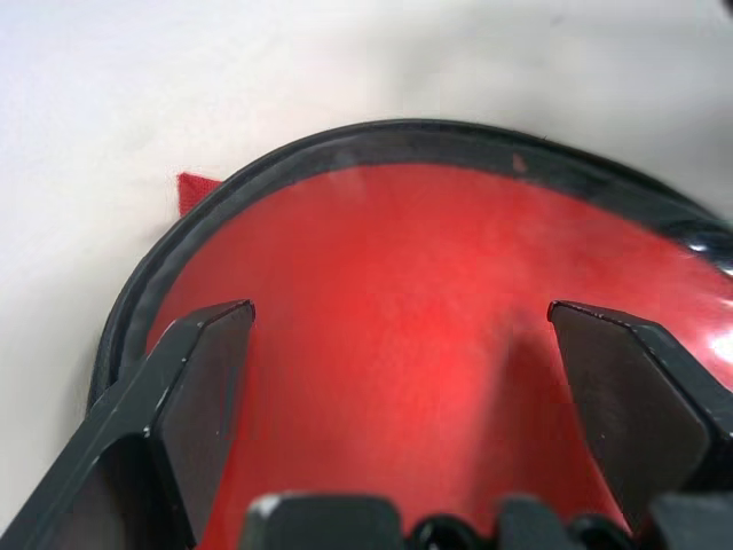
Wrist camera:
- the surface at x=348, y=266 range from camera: 0.122 meters
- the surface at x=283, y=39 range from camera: 0.213 meters
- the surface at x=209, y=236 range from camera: 0.124 meters
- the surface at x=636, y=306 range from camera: 0.118 meters
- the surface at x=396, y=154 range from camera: 0.149 meters
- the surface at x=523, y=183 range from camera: 0.144 meters
